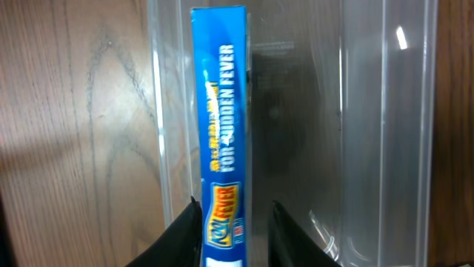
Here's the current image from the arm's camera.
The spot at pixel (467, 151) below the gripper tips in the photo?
No.

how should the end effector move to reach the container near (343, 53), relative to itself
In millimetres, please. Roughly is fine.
Should be 90 millimetres right, 48 millimetres up and 140 millimetres forward.

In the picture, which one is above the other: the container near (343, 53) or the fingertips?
The container near (343, 53) appears above the fingertips in the picture.

